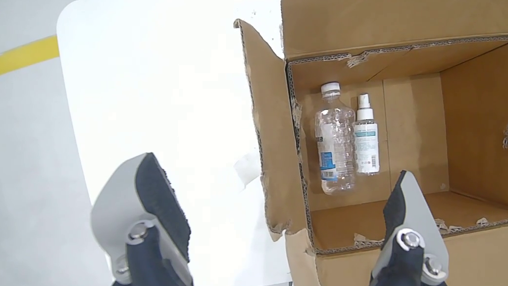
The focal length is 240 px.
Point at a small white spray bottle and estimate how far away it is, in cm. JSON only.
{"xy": [368, 139], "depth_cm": 39.0}
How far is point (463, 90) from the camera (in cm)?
38.2
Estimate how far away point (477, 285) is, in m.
0.260
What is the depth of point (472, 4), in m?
0.222
